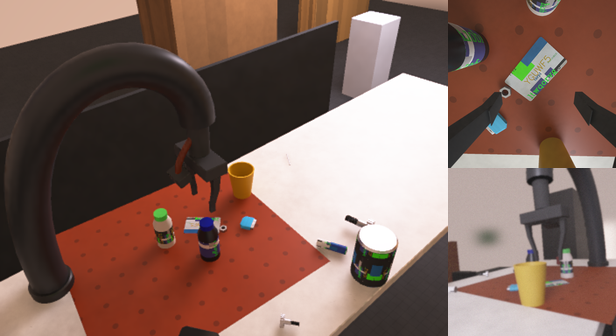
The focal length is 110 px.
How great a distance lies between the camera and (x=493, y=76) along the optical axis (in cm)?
17.0

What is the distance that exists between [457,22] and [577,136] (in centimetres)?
26.5

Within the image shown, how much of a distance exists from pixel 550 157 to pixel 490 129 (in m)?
0.108

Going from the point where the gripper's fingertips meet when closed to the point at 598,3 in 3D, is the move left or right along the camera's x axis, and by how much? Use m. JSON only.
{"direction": "right", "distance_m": 0.079}

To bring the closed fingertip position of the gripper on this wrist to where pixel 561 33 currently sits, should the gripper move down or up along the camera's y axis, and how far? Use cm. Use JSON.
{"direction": "up", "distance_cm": 8.2}

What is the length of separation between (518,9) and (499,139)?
21.4cm

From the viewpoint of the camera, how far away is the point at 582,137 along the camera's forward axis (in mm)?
209

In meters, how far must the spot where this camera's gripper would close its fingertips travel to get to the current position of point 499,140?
0.153

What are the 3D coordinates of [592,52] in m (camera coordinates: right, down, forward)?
(0.087, -0.046, 0.161)

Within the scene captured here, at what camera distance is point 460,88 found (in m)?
0.176

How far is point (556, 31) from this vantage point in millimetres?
152

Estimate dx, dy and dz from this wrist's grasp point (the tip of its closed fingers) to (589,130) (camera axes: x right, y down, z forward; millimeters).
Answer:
(100, 73, 98)

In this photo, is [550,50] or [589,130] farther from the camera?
[589,130]

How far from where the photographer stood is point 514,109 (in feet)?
0.620

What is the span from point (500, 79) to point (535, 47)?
72mm

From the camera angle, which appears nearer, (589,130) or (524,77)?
(524,77)

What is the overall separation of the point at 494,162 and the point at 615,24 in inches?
12.47

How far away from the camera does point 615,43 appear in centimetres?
15.8

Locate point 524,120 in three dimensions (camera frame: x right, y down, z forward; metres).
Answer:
(-0.013, 0.066, 0.197)

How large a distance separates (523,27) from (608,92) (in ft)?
0.546

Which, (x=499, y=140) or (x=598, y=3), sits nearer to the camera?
(x=598, y=3)

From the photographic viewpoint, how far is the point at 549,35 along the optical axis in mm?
153

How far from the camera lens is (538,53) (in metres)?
0.160

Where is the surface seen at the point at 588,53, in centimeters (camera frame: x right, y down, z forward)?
(8.2, -4.4, 16.2)

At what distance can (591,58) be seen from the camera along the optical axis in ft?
0.537
